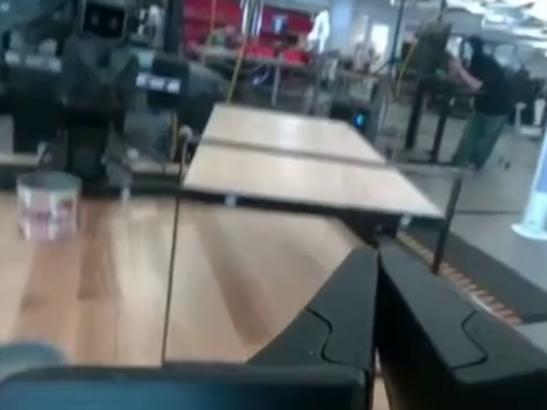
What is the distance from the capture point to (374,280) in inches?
3.30

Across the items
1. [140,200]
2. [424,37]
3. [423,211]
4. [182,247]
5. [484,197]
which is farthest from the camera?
[424,37]

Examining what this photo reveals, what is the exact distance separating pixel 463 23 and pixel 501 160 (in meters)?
1.45

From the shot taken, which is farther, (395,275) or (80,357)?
(80,357)

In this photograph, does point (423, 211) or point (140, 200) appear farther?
point (140, 200)

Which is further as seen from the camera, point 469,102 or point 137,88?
point 469,102

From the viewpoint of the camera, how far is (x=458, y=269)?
2.75 m

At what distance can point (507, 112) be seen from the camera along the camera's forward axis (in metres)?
4.50

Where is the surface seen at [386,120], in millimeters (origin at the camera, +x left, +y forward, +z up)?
(-1114, 4737, 829)

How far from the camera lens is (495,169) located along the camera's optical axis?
481.6 cm

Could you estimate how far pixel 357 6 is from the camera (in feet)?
15.33

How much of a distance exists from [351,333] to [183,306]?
1.431 ft

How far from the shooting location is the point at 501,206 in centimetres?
400.2

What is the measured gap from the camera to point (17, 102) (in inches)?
42.39

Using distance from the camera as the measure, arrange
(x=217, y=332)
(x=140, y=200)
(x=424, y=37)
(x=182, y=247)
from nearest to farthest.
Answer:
(x=217, y=332) → (x=182, y=247) → (x=140, y=200) → (x=424, y=37)

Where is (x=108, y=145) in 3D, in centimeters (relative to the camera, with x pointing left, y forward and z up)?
(23.3, 72.9, 8.6)

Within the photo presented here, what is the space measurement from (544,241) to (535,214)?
38.5 centimetres

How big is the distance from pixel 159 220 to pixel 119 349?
0.28 meters

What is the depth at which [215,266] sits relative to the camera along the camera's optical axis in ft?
1.87

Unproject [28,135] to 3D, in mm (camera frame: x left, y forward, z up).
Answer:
(519, 1106, 149)

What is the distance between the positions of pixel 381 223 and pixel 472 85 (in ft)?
15.12

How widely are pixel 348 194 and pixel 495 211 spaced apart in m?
3.92

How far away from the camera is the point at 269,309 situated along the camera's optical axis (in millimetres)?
498
